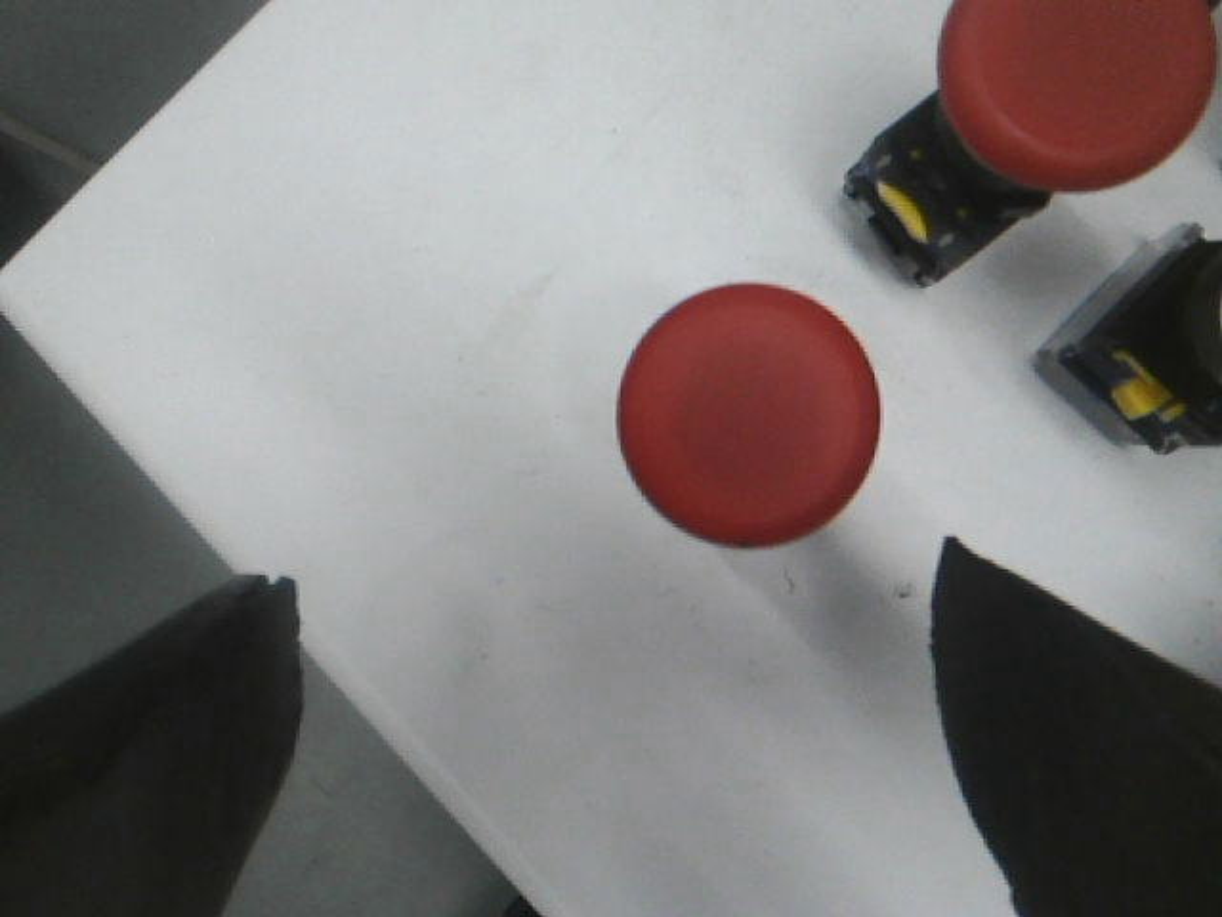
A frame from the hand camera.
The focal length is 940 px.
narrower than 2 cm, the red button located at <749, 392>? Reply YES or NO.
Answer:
NO
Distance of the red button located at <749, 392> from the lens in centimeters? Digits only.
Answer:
13.9
